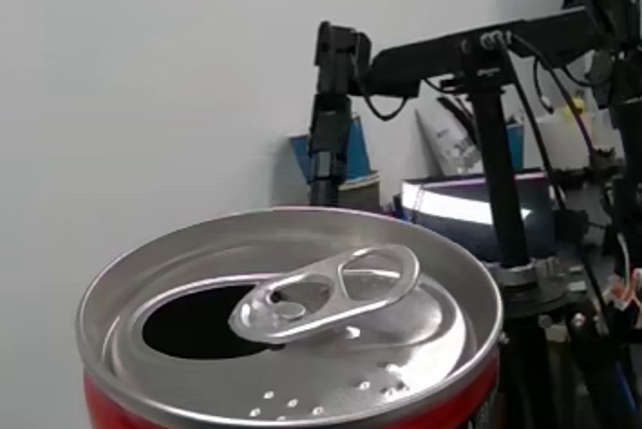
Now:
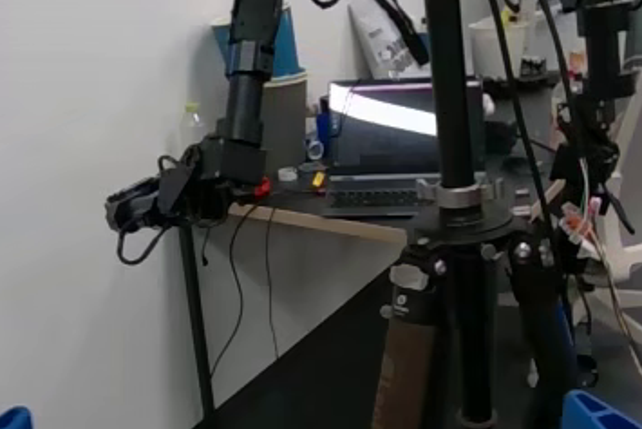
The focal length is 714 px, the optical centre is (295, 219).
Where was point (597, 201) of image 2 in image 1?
[640, 272]
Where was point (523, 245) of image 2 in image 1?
[578, 315]
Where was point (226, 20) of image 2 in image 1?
[303, 134]
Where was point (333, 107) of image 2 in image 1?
[406, 204]
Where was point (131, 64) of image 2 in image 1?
[218, 174]
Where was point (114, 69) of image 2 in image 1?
[203, 180]
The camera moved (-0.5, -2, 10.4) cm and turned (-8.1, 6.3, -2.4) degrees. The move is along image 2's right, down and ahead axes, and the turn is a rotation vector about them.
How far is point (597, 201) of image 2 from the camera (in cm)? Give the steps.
In image 1: (640, 272)
Lens distortion: small
With the camera's turn undone = (640, 272) rotated by (8.1, -6.3, 2.4) degrees = (547, 183)
Disparity in x = 547 - 597 = -50 px
Pixels from centre = 547 - 295 = 252 px
Depth = (focal length · move right - pixels from centre · move ahead) / disparity = (714 · (-0.5) - 252 · 10.4) / (-50) = (-357 - 2620.8) / (-50) = -2977.8 / (-50) = 59.6 cm
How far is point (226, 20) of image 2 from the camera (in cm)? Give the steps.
In image 1: (303, 134)
Lens distortion: small
With the camera's turn undone = (303, 134) rotated by (8.1, -6.3, 2.4) degrees = (229, 27)
Disparity in y = 27 - 20 = 7 px, too small to triangulate
Depth by eye ≈ 178.2 cm
